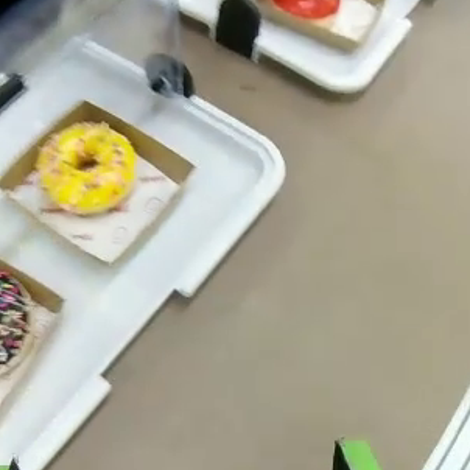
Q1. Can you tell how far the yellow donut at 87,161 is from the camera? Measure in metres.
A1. 0.526

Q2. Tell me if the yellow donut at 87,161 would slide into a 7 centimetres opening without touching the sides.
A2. no

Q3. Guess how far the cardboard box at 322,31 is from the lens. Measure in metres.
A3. 0.583

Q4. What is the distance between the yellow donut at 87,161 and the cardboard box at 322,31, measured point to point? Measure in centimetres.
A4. 31.6

